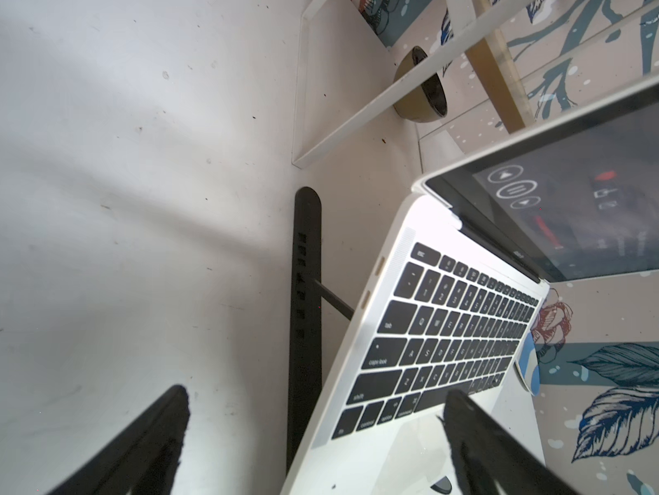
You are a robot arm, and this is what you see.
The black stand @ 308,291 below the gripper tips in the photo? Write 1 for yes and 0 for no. 0
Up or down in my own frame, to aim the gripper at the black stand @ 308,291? down
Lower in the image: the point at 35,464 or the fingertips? the point at 35,464
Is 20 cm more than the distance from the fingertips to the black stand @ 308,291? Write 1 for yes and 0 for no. 1
